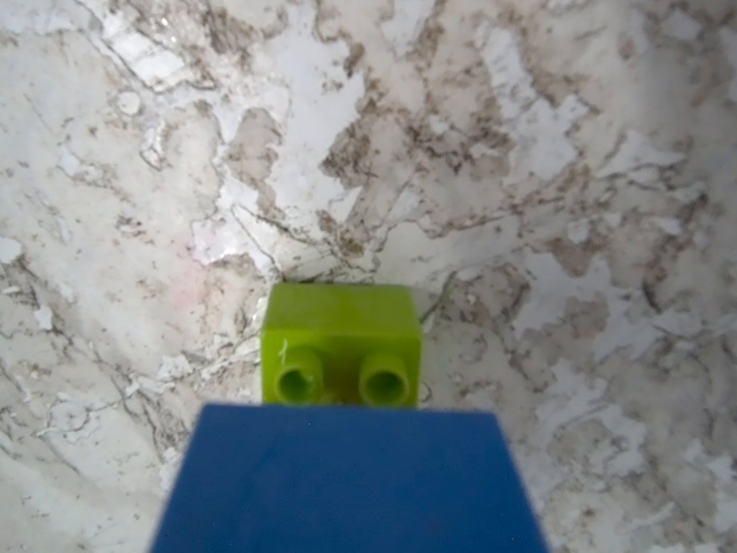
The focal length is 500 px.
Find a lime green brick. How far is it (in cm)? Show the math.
Location: (343, 335)
Opposite edges: (261, 343), (421, 346)
Span in pixels = √((421 - 261)² + (346 - 343)²) = 160 px
Physical span ≈ 3.1 cm
Depth = focal length × physical span / span in pixels = 500 × 3.1 / 160 = 9.7 cm
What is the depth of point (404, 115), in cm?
10.0
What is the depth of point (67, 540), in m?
0.151
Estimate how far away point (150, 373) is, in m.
0.127
